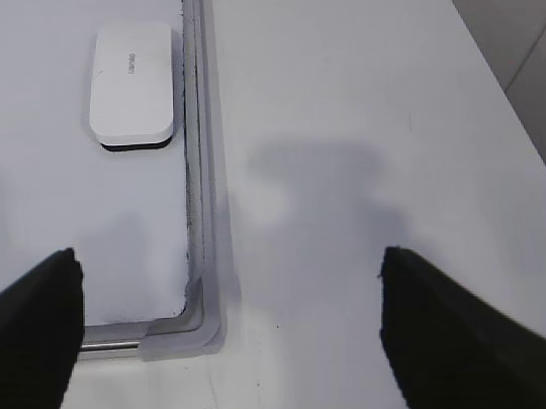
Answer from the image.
| the white rounded-rectangular eraser near [130, 97] breadth | 0.061 m |
| the white rounded-rectangular eraser near [130, 97] depth from viewpoint | 0.375 m |
